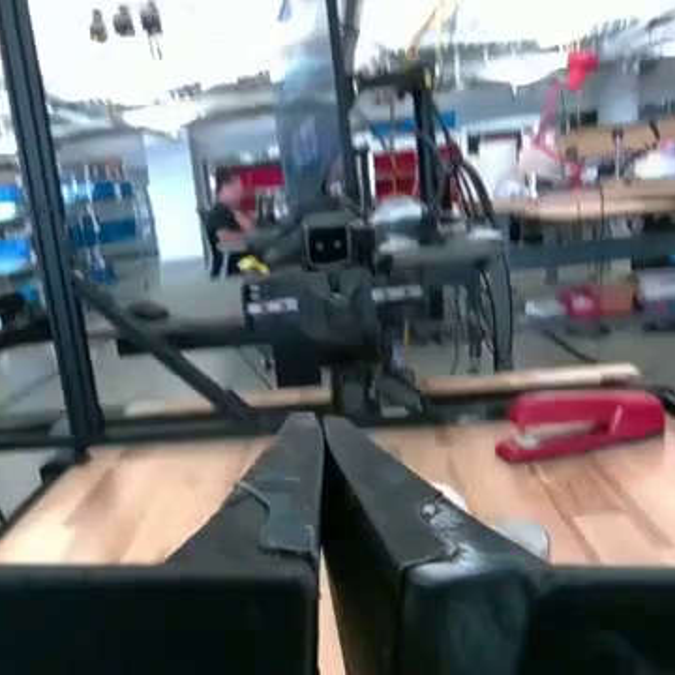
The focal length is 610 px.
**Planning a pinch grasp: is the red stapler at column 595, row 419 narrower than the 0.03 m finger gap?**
No

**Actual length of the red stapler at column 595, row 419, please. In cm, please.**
Around 15.9 cm long.

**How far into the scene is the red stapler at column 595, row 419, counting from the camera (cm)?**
I'd say 63.2 cm.

